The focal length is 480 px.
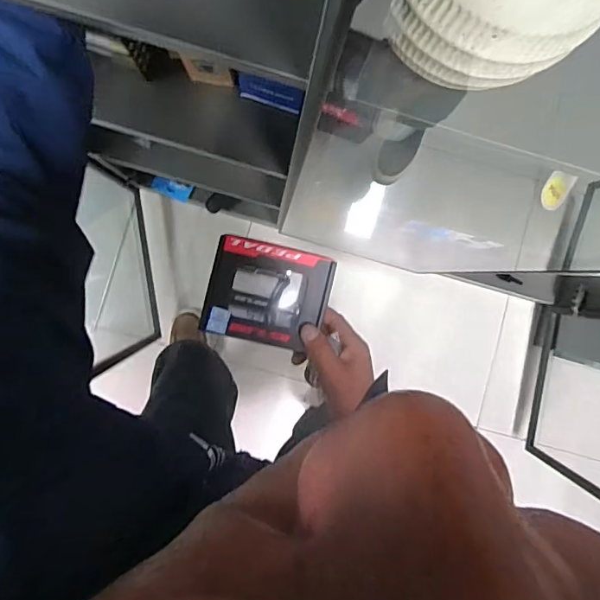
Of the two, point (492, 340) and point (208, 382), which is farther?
point (492, 340)

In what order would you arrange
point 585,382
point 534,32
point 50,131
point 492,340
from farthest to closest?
point 585,382, point 492,340, point 50,131, point 534,32

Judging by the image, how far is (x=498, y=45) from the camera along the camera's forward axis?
22.7 cm

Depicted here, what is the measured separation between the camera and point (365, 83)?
1.809ft

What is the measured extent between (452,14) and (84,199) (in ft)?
3.769

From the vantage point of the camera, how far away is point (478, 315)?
4.453 ft

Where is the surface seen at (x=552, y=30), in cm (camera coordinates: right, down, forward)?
(12.1, -13.0, 21.7)

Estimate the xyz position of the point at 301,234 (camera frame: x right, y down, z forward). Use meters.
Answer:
(0.003, -0.189, 1.346)

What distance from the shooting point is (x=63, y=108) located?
36.7cm

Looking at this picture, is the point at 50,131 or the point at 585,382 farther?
the point at 585,382

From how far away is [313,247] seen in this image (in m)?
1.365

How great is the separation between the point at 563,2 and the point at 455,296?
46.93 inches

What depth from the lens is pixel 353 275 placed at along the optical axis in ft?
4.547

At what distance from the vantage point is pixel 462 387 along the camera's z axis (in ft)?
4.564

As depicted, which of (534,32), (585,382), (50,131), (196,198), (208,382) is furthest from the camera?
(585,382)

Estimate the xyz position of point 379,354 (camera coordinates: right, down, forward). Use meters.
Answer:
(0.231, 0.150, 1.415)

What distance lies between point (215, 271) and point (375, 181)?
89.4 centimetres

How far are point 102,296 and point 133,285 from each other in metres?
0.117

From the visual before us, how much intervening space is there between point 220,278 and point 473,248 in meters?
0.941

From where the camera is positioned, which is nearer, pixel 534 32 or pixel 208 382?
pixel 534 32

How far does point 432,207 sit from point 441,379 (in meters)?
0.487

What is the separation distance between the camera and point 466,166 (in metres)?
1.258

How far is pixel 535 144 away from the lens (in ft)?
4.462
